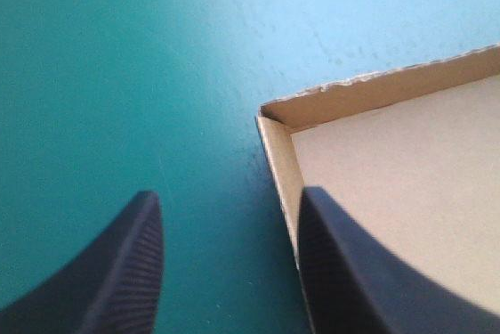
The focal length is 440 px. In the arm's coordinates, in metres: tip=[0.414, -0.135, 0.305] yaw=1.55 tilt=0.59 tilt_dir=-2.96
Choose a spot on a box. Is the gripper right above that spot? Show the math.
Box: at (408, 145)
Going straight down, the gripper lands at: (270, 206)
Error right in the image ≈ 0.101 m
Error up in the image ≈ 0.041 m
Image right, in the arm's axes = (cos(yaw), sin(yaw)) = (cos(1.55), sin(1.55)) = (0.021, 1.000)
Image up, in the arm's axes = (-sin(yaw), cos(yaw)) = (-1.000, 0.021)
Move = error right × image right + error up × image up = 0.101 × (0.021, 1.000) + 0.041 × (-1.000, 0.021) = (-0.039, 0.102) m
Goal = tip + move = (0.414, -0.135) + (-0.039, 0.102) = (0.375, -0.033) m
Length of the move = √((-0.039)² + 0.102²) = 0.109 m
Lined up (within 0.02 m)? 0.109 ≥ 0.02, so no
